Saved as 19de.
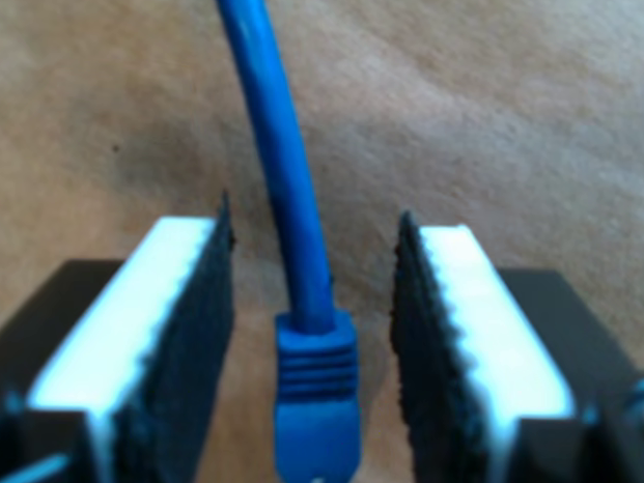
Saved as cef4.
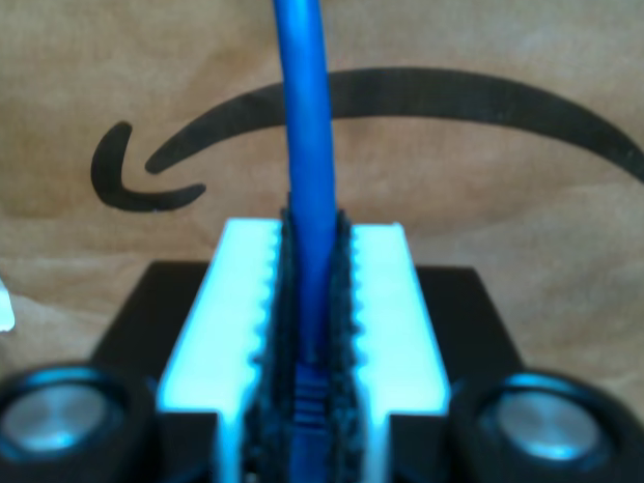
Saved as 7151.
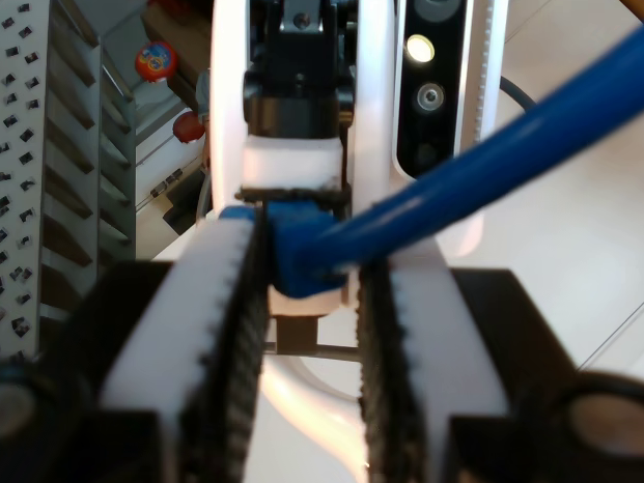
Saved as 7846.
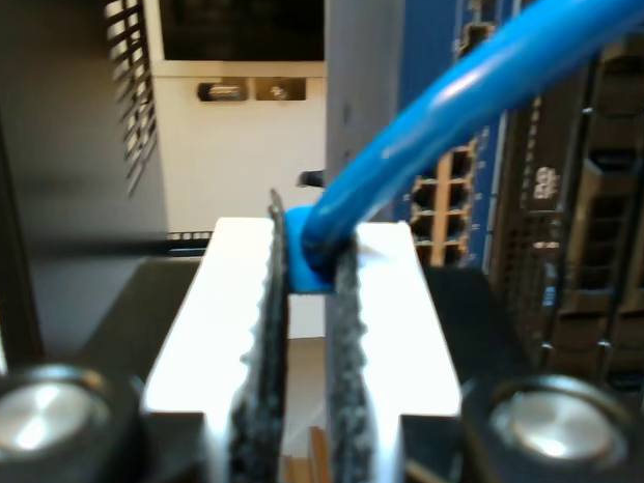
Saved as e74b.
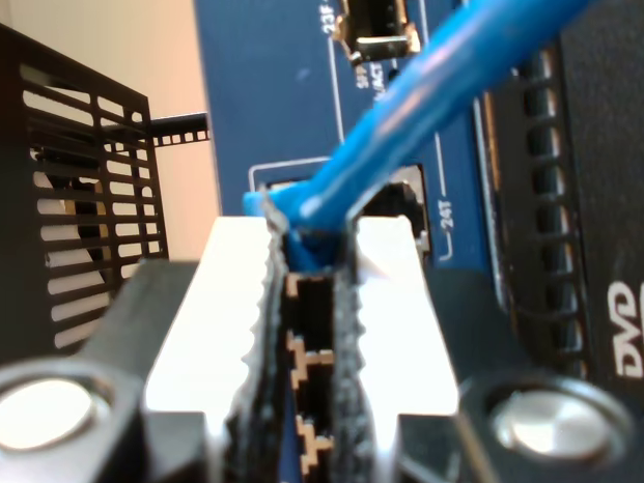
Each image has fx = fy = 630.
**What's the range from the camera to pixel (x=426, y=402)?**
That's 6.7 cm.

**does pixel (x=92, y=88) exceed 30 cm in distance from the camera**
yep

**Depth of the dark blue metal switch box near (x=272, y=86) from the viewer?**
I'd estimate 11.1 cm.

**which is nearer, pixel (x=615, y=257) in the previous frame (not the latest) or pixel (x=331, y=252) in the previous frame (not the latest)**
Pretty sure it's pixel (x=331, y=252) in the previous frame (not the latest).

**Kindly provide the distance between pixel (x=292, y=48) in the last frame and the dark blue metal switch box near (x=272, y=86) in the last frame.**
0.8 cm or so.

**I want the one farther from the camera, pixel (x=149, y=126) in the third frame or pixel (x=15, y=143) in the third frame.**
Pixel (x=149, y=126) in the third frame, I'd say.

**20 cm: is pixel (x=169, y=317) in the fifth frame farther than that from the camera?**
nope

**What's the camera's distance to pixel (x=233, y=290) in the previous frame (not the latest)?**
Depth: 8.8 cm.

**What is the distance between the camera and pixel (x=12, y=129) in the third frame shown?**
Somewhere near 308.8 cm.

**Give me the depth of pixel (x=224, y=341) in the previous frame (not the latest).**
Maybe 7.7 cm.

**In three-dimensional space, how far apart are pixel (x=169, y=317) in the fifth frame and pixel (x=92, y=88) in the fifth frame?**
They're about 42.6 cm apart.

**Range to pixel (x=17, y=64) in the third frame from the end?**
Depth: 321.1 cm.

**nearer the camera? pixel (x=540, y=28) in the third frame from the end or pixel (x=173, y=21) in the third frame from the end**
Pixel (x=540, y=28) in the third frame from the end is the nearer one.

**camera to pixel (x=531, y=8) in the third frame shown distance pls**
Around 180.0 cm.

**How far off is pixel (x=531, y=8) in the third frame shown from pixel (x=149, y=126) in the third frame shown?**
It's about 321.0 cm.

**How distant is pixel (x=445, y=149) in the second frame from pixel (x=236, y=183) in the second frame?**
About 11.0 cm.

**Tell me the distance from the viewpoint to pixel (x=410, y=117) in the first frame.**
It's about 10.1 cm away.

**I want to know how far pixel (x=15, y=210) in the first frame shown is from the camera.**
Close to 11.3 cm.

